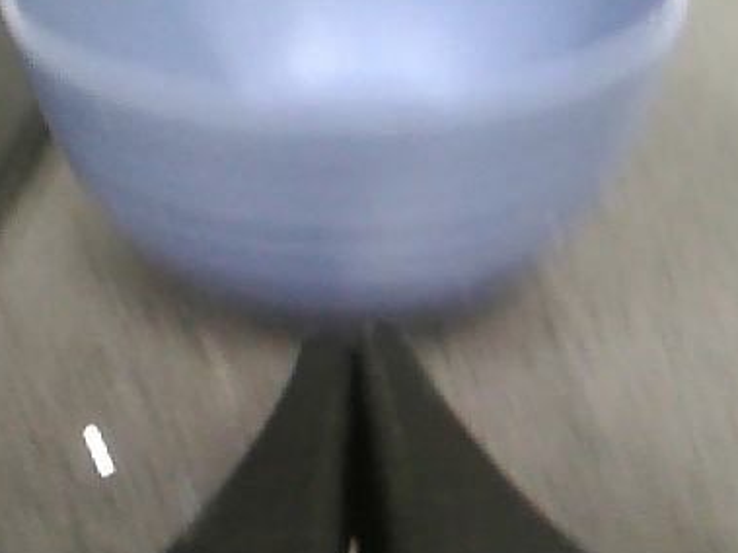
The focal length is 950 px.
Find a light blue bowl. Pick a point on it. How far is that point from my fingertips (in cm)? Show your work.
Where the fingertips would meet: pixel (363, 399), depth ~ 11.7 cm
Light blue bowl: pixel (343, 92), depth ~ 27.5 cm
Forward = object depth - fingertip depth = 27.5 - 11.7 = 15.8 cm
Right of the fingertips ~ -0.5 cm
Down from the fingertips ~ -4.6 cm
Distance = sqrt(forward**2 + right**2 + down**2) = sqrt(15.8**2 + (-0.5)**2 + (-4.6)**2) = 16.5 cm
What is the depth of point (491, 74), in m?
0.256
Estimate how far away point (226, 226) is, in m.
0.177
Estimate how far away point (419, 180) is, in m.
0.164
